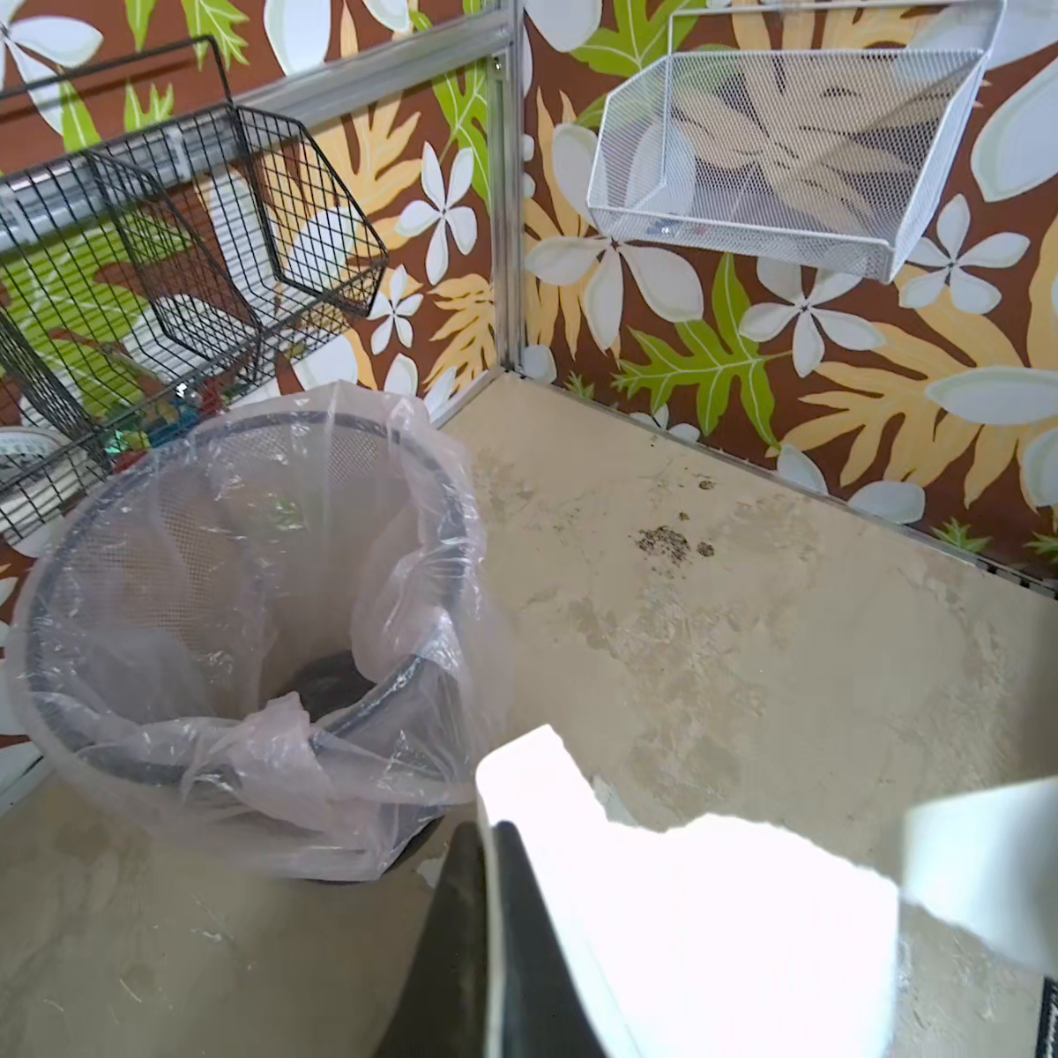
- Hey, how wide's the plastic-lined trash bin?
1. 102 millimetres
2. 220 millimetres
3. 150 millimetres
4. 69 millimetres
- 2
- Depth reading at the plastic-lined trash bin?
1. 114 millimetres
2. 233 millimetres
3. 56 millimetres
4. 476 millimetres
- 4
